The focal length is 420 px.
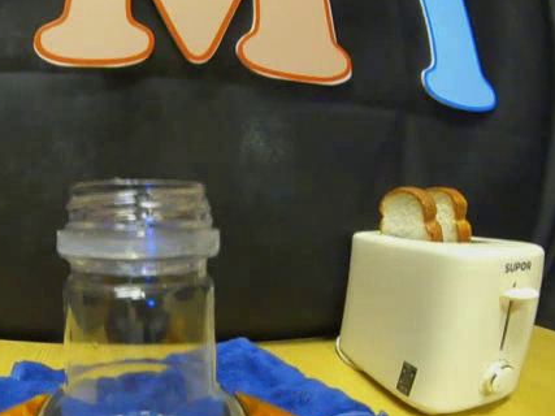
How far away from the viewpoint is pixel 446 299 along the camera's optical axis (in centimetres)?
30.3

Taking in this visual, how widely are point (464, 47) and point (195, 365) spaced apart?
615 mm

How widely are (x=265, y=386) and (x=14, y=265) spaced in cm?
28.8

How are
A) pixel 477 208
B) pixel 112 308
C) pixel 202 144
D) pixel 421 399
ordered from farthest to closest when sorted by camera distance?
pixel 477 208, pixel 202 144, pixel 421 399, pixel 112 308

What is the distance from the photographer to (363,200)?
0.49m

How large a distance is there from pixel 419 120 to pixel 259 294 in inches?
12.47

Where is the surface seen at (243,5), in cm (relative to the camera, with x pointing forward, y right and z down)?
(39.8, -2.0, -24.4)

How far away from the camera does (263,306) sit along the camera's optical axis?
1.548ft

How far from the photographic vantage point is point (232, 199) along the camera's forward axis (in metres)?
0.43

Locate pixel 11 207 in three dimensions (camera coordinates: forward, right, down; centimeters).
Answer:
(35.1, -26.2, -0.2)

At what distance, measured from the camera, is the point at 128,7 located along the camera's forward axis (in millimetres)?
352

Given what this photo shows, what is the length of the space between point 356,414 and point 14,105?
427mm

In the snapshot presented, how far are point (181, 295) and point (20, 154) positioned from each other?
35.4 centimetres

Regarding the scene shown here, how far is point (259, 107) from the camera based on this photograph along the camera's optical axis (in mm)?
425

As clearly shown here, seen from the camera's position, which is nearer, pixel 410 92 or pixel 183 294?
pixel 183 294

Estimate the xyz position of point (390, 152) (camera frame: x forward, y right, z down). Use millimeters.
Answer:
(496, 142, -75)

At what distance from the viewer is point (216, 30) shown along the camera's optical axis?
39.0 centimetres

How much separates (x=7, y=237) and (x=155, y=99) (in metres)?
0.22

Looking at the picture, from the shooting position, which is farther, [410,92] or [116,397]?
[410,92]

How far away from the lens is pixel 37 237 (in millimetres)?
367

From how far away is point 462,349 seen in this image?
29.3 cm

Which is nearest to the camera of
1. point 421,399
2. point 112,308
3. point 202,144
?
point 112,308

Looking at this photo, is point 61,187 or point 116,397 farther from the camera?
point 61,187
